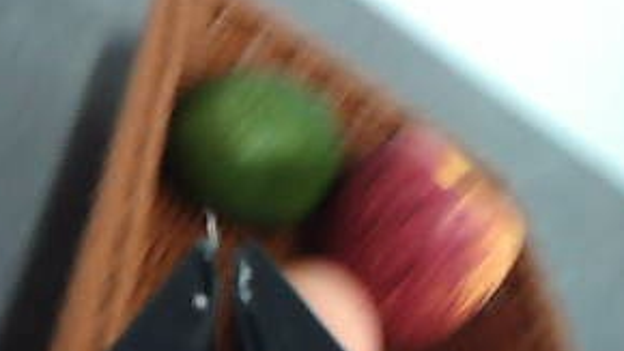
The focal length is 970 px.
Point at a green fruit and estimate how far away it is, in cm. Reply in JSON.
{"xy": [254, 147], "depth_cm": 35.2}
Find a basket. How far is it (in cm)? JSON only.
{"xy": [143, 190], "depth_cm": 26.8}
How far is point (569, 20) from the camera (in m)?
0.789
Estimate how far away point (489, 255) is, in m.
0.364
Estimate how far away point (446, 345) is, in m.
0.393
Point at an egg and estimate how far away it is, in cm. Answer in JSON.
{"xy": [345, 313], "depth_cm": 32.0}
